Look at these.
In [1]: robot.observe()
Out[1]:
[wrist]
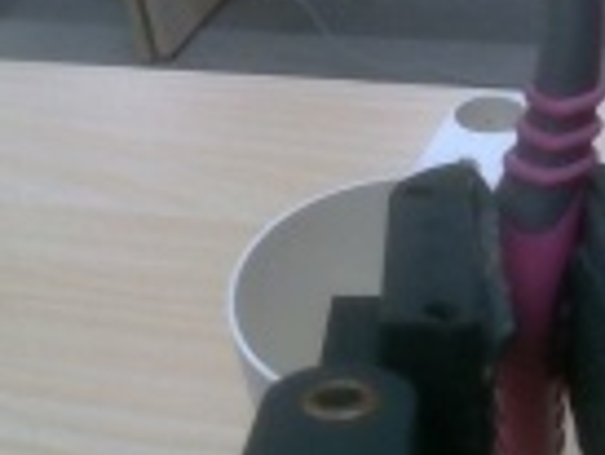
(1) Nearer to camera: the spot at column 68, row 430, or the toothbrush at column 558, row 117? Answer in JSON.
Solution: {"answer": "toothbrush at column 558, row 117"}
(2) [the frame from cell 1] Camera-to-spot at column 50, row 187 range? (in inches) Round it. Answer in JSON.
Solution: {"answer_in": 17}
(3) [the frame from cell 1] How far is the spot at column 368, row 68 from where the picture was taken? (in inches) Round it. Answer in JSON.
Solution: {"answer_in": 70}
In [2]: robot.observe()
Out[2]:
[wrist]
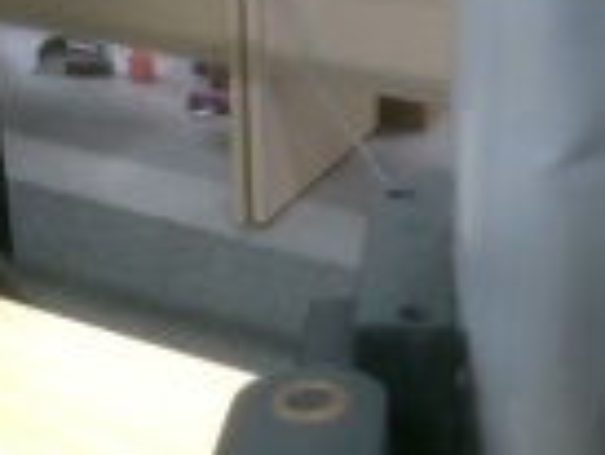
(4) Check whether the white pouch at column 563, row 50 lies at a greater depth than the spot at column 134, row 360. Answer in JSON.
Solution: {"answer": false}
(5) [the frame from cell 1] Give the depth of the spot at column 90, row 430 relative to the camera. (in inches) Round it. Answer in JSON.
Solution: {"answer_in": 13}
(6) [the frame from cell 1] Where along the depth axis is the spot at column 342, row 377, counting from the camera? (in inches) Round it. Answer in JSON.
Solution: {"answer_in": 3}
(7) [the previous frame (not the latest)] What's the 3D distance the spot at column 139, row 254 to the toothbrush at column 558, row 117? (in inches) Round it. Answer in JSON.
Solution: {"answer_in": 12}
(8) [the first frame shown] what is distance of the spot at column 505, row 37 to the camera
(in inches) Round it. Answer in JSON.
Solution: {"answer_in": 71}
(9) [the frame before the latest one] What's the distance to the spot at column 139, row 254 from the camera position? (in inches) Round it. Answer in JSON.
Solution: {"answer_in": 15}
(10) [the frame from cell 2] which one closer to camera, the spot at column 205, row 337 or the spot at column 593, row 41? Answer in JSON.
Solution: {"answer": "spot at column 593, row 41"}
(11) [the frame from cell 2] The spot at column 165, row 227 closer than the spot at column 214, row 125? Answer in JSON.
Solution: {"answer": true}
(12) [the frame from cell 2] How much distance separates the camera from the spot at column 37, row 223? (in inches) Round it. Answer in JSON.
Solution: {"answer_in": 78}
